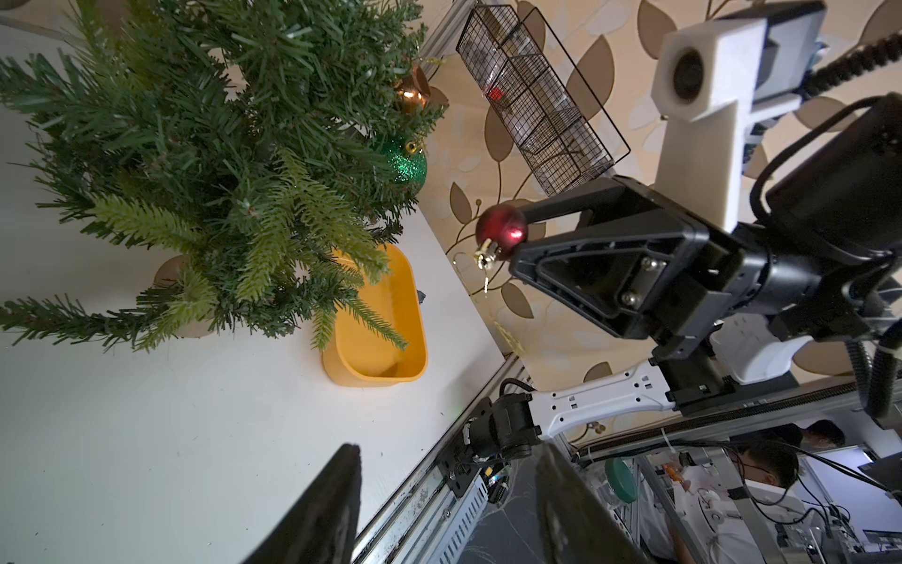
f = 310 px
the yellow tray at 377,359 separation from fingertips (m) = 0.447
the glittery green bauble separation from fingertips (m) = 0.213
the dark red ornament at 502,226 separation from fingertips (m) = 0.102
